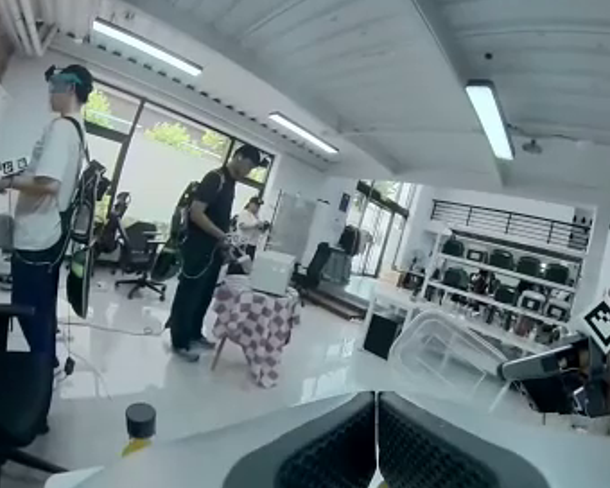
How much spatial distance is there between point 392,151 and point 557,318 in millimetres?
3650

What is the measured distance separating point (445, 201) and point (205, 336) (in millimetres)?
5067

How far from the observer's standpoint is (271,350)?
2055 millimetres

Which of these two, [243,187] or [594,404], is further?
[243,187]

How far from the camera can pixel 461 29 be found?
1509mm

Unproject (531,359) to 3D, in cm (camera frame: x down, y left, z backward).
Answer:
(14.9, -28.2, -24.9)

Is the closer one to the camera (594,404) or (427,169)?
(594,404)

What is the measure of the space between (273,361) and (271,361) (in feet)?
0.046

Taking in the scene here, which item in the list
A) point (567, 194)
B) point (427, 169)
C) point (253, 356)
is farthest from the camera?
point (427, 169)

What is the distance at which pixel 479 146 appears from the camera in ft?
9.932

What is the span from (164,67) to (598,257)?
6.709m

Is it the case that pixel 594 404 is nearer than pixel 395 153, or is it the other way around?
pixel 594 404

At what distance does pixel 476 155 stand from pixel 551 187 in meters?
1.289

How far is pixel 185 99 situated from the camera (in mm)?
4256

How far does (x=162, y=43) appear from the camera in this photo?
9.764 feet

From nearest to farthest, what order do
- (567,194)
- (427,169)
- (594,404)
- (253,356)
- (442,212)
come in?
(594,404), (253,356), (567,194), (427,169), (442,212)

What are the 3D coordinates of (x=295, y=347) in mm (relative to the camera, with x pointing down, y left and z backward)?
(1165, 142, -3011)

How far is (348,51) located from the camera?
2.292 m

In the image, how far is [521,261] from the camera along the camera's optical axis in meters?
2.846

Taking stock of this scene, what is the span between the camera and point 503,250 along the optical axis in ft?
10.273

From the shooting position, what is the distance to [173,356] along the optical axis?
2.237 m

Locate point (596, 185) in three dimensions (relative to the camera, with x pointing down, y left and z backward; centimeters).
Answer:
(-91.9, -390.8, -237.1)

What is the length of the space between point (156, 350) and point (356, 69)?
3249 millimetres
